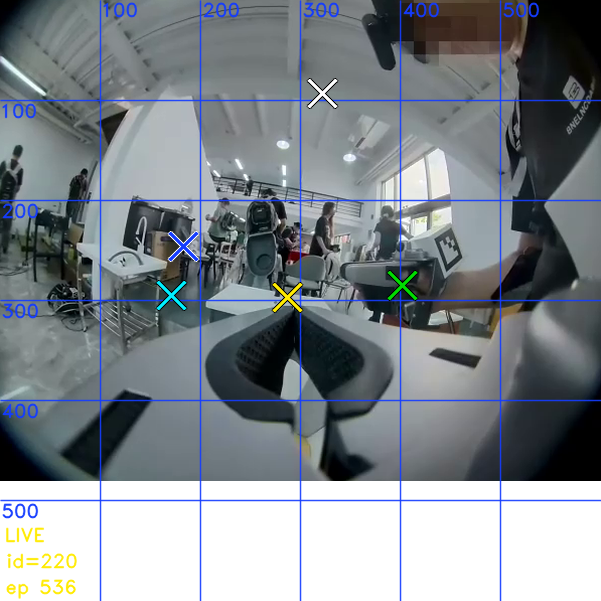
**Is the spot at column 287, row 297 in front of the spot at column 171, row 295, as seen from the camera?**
yes

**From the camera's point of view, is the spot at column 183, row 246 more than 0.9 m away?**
yes

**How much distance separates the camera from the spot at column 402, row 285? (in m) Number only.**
0.20

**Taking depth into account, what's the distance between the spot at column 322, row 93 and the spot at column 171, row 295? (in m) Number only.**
3.06

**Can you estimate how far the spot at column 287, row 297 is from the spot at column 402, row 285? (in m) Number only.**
1.11

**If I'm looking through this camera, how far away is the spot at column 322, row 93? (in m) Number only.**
1.24

